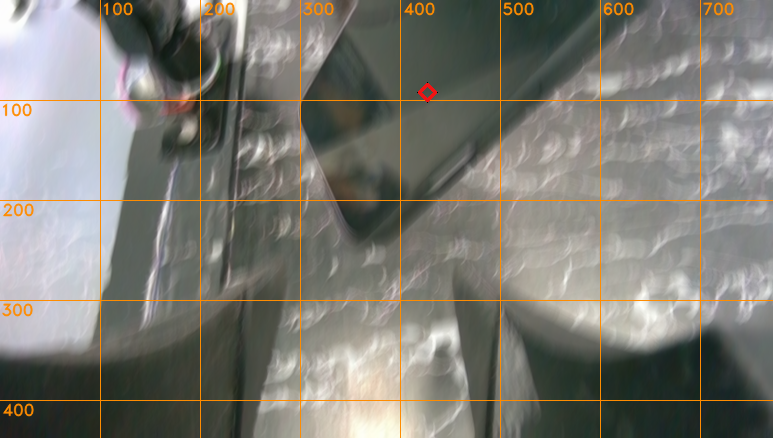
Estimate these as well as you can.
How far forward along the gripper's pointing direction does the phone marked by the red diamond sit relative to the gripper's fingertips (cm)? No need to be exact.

2 centimetres

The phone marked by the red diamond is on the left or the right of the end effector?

right

